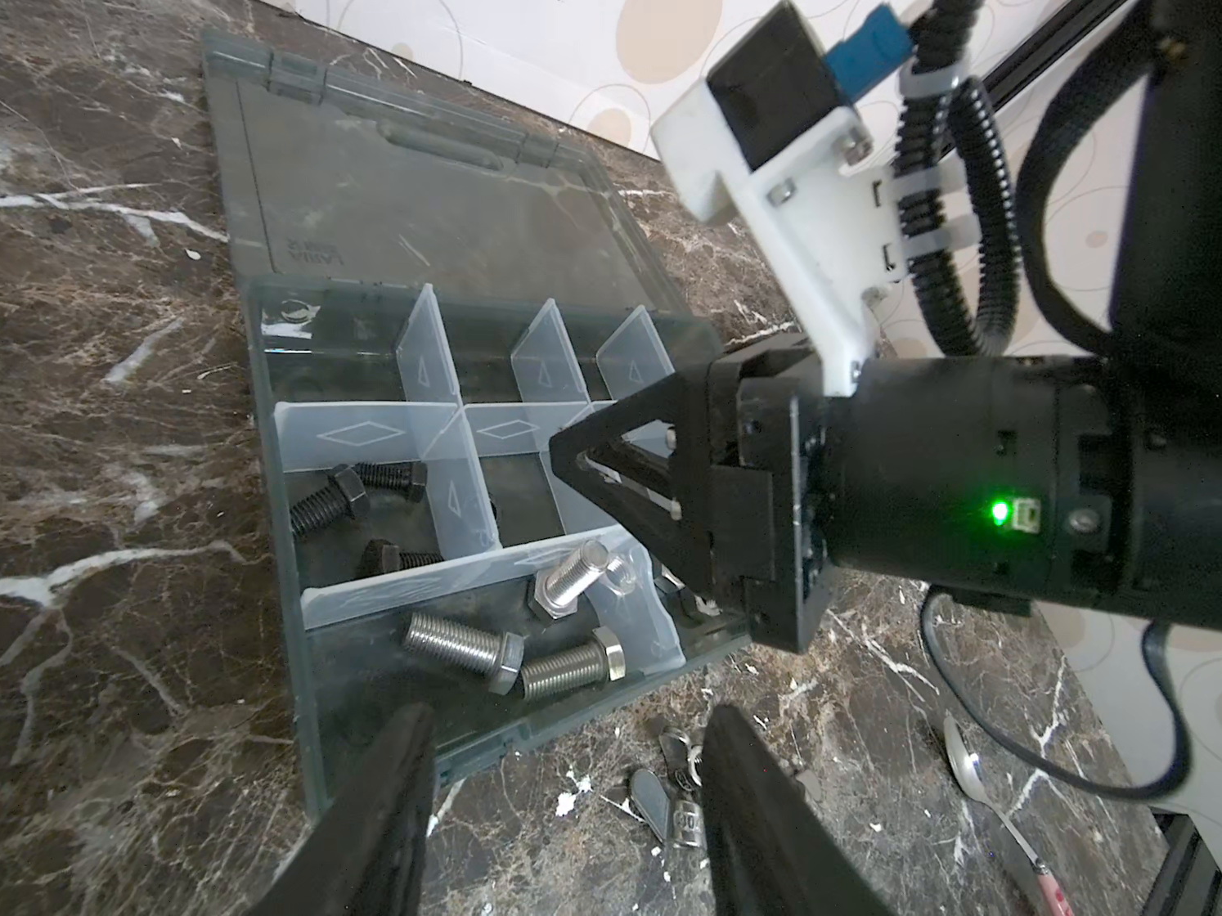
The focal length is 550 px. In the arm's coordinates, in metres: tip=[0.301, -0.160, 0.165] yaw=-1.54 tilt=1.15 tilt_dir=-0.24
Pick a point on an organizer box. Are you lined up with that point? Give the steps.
Organizer box: pixel (366, 684)
Where the gripper would land if it went straight down: (344, 795)
Gap right in the picture ≈ 0.000 m
Gap up in the picture ≈ 0.035 m
Picture right, in the arm's axes = (cos(yaw), sin(yaw)) = (cos(-1.54), sin(-1.54)) = (0.031, -1.000)
Picture up, in the arm's axes = (-sin(yaw), cos(yaw)) = (1.000, 0.031)
Move = gap right · picture right + gap up · picture up = 0.000 · (0.031, -1.000) + 0.035 · (1.000, 0.031) = (0.035, 0.001) m
New position = tip + move = (0.301, -0.160) + (0.035, 0.001) = (0.336, -0.159) m
Distance to move = √(0.035² + 0.001²) = 0.035 m
Lined up (within 0.02 m)? 0.035 ≥ 0.02, so no
